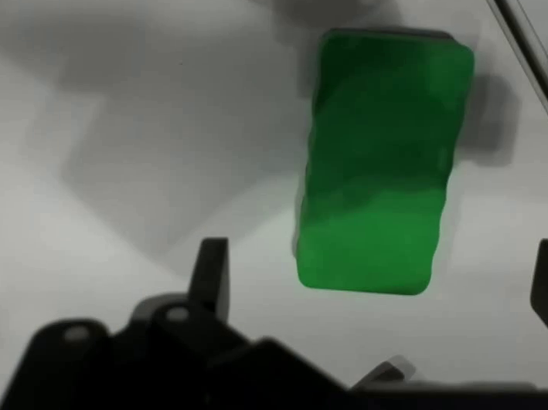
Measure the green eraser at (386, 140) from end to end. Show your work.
Actual size ≈ 9.9 cm
Edges: (367, 291), (400, 32)
Size in pixels = √((400 - 367)² + (291 - 32)²) = 261 px
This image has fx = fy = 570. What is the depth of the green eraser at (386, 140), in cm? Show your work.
Distance = focal length × actual size / size in pixels = 570 × 9.9 / 261 = 21.6 cm
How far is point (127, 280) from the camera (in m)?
0.26
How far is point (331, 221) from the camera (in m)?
0.21
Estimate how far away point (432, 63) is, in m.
0.20
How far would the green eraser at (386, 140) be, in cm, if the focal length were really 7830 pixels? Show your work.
Distance = focal length × actual size / size in pixels = 7830 × 9.9 / 261 = 297.0 cm
